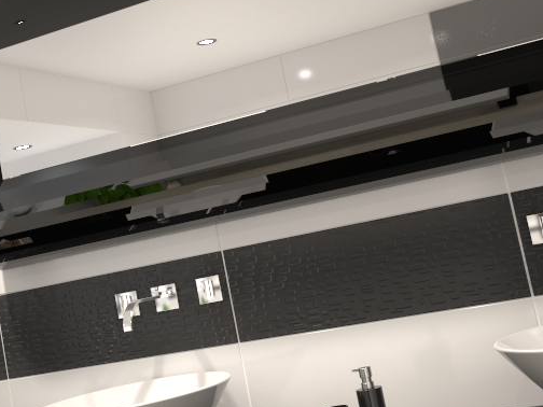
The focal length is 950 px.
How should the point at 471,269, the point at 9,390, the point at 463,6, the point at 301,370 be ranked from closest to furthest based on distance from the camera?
the point at 463,6, the point at 471,269, the point at 301,370, the point at 9,390

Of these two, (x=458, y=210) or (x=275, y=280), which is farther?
(x=275, y=280)

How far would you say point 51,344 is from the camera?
3.11 m

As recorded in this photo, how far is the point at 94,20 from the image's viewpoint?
2735 mm

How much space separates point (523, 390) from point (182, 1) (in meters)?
1.39

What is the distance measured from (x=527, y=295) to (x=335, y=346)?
1.81ft

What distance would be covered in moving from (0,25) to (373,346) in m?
1.47

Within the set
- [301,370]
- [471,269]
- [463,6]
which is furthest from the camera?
[301,370]

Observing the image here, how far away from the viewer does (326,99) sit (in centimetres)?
248

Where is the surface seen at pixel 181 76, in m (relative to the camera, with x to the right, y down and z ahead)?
(-0.25, -0.35, 2.63)

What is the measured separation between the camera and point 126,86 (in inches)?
106

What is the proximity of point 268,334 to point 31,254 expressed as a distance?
792mm

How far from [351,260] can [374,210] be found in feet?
0.51

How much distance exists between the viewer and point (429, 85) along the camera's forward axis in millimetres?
2386

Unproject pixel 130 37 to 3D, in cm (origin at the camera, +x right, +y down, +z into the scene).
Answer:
(-40, -48, 269)

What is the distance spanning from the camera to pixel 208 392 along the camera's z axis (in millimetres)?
2499

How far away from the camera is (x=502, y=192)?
258cm

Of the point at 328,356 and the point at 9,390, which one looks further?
the point at 9,390

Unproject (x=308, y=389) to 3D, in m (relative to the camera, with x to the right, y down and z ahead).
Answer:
(0.11, 0.53, 2.79)

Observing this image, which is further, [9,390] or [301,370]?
[9,390]

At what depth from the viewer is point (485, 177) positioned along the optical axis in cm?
259

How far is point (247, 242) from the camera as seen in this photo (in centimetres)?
285

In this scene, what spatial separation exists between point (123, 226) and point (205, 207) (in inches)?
10.9
